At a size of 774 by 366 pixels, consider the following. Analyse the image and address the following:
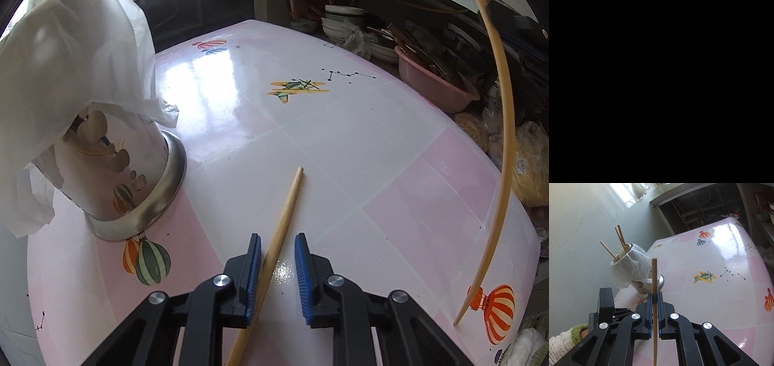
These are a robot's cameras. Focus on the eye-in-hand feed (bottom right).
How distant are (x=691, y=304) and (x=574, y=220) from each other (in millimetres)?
834

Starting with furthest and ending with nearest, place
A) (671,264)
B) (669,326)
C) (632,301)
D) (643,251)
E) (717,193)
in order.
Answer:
(717,193) > (671,264) > (632,301) > (643,251) > (669,326)

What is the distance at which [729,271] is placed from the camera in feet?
0.812

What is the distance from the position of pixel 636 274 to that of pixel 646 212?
0.987 metres

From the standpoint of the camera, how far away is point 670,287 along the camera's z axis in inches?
13.40

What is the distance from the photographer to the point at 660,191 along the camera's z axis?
3.766ft

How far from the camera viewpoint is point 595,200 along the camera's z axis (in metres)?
0.567

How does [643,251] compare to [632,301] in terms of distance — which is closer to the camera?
[643,251]

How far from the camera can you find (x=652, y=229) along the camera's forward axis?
42.30 inches

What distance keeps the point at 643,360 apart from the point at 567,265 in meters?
0.656

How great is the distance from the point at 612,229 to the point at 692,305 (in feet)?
2.582

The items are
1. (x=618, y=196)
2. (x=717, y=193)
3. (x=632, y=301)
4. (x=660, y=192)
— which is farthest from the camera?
(x=660, y=192)

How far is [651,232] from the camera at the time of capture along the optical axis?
3.500ft

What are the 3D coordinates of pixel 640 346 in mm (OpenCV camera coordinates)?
(-54, 193, 230)

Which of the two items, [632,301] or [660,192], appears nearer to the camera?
[632,301]

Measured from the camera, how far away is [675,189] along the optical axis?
2.718ft

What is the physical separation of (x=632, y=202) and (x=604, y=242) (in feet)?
1.818

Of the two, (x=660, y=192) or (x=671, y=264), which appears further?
(x=660, y=192)

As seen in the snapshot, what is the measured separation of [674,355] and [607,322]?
6.06 inches

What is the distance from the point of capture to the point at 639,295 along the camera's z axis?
0.385 meters

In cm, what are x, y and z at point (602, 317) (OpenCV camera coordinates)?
(-10.4, 7.7, 15.4)

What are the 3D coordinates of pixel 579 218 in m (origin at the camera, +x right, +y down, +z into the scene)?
(-0.575, -0.387, 0.493)

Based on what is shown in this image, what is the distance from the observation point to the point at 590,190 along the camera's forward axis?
0.510 metres
